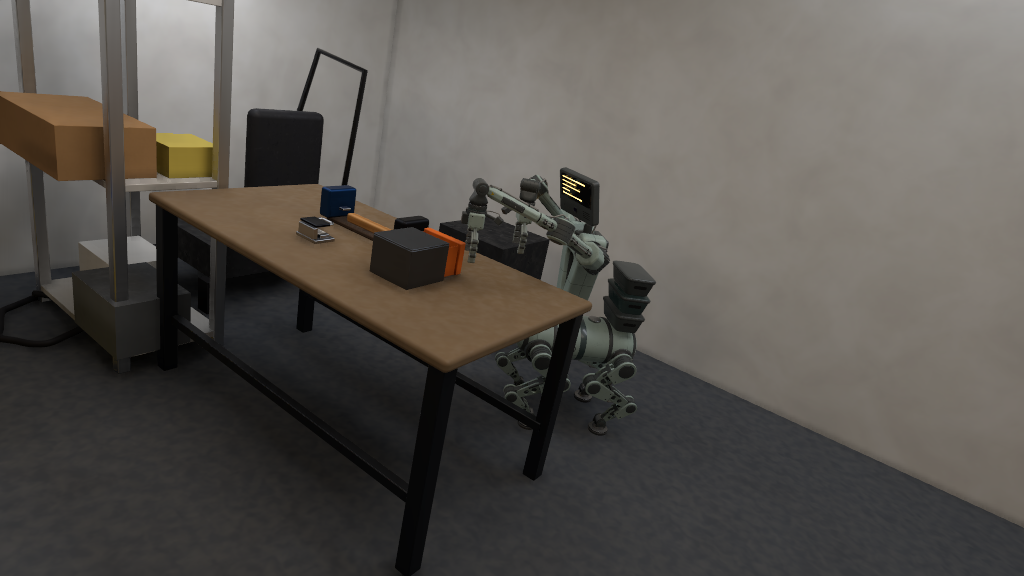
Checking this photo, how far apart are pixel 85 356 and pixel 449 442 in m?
1.61

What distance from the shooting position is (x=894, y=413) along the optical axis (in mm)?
3039

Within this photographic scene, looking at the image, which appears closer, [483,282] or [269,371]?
[483,282]

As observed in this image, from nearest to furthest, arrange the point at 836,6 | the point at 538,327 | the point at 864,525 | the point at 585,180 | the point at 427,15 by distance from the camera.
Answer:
the point at 538,327 < the point at 585,180 < the point at 864,525 < the point at 836,6 < the point at 427,15

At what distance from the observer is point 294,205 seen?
8.477ft

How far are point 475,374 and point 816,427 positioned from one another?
73.16 inches

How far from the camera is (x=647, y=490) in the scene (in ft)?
8.26

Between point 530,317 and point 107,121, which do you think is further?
point 107,121

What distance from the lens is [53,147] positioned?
7.070 ft

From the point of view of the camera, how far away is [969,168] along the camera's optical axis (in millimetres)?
2694

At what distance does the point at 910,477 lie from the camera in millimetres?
3031

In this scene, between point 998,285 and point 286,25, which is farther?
point 286,25

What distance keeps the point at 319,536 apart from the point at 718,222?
255.3cm

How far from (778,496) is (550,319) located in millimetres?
1483

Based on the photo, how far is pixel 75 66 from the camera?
3.05m

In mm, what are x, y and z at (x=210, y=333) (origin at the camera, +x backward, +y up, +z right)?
(-2826, -212, -1403)

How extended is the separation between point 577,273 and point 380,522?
122.5 centimetres

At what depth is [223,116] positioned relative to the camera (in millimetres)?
2498

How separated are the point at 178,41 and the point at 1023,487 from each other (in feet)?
15.82

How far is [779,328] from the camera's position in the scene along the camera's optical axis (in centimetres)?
329.1

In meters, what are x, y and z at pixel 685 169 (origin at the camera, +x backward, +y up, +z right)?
(-3.436, 0.671, 0.982)

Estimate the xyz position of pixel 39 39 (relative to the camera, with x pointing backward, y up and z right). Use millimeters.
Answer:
(-2896, 1185, -2253)

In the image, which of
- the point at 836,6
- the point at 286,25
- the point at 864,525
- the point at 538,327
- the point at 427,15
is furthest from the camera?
the point at 427,15
